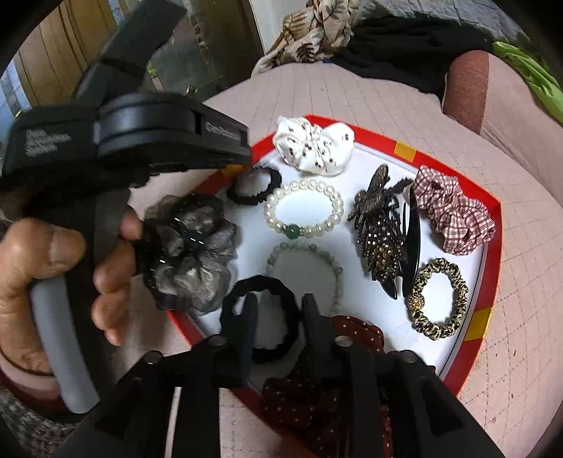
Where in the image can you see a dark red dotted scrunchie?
(316, 387)

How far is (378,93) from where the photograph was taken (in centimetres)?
32.7

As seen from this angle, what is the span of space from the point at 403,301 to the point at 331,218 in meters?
0.09

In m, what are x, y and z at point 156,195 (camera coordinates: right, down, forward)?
(-0.169, -0.067, 0.260)

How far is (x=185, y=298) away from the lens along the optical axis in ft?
0.42

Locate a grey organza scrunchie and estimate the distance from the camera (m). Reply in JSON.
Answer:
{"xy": [191, 246], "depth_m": 0.138}

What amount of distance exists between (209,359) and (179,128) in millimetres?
81

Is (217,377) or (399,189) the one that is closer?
(217,377)

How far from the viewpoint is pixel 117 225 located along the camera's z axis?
0.263 ft

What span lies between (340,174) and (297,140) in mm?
56

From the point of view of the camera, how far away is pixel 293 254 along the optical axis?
0.551 ft

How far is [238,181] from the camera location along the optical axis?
221mm

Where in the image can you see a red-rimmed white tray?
(485,315)

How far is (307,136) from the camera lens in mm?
194

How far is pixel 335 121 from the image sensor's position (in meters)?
0.23

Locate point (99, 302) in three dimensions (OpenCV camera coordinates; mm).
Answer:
(-83, 28, 72)

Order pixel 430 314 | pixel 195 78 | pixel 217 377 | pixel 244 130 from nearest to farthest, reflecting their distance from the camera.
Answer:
pixel 217 377 → pixel 244 130 → pixel 430 314 → pixel 195 78

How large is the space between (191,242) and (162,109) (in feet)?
0.32

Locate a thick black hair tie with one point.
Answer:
(260, 317)

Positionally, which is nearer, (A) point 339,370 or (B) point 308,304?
(A) point 339,370

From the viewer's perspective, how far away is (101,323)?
71mm

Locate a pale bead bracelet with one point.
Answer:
(306,264)

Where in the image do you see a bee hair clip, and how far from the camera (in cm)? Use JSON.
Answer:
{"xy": [383, 232], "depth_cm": 12.7}
